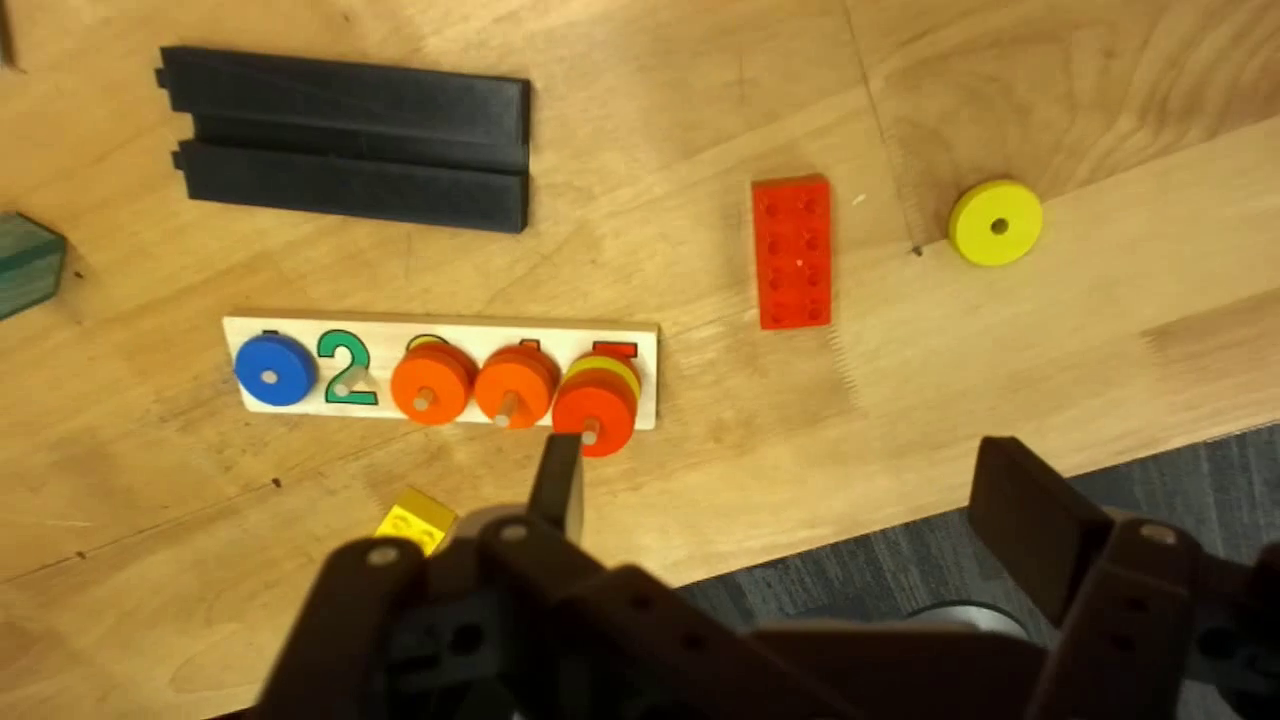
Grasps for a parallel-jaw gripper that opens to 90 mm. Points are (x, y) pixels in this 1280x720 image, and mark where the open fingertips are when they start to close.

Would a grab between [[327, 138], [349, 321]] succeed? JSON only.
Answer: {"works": false, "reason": "blocked"}

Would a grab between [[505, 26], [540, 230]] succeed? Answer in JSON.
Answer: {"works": false, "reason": "off_balance"}

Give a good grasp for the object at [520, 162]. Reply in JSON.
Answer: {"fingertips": [[347, 32], [365, 234]]}

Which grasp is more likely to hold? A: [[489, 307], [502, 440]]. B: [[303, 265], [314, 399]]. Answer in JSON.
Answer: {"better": "A", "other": "off_balance"}

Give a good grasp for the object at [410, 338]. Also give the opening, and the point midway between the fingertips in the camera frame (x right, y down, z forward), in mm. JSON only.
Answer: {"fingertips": [[430, 428], [462, 284]], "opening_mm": 82, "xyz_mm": [-95, -3, 356]}

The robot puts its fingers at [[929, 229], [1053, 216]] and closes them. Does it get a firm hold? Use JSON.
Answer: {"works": true}

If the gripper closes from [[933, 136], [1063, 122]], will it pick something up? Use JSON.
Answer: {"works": false, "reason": "misses"}

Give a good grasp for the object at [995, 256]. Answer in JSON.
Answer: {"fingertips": [[942, 272], [1041, 162]]}

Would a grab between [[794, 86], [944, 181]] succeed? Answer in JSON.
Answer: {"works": false, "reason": "misses"}

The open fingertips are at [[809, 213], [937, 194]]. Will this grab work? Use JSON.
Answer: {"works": false, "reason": "finger_hits_object"}

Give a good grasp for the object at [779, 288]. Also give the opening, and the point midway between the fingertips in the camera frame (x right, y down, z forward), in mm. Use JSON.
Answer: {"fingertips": [[730, 255], [851, 243]], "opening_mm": 53, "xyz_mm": [65, -51, 323]}

